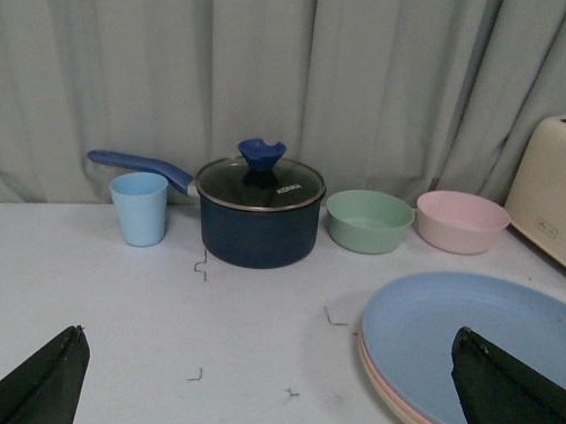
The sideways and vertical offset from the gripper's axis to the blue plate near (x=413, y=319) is 20 centimetres right and 25 centimetres down.
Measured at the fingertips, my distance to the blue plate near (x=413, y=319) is 43 centimetres.
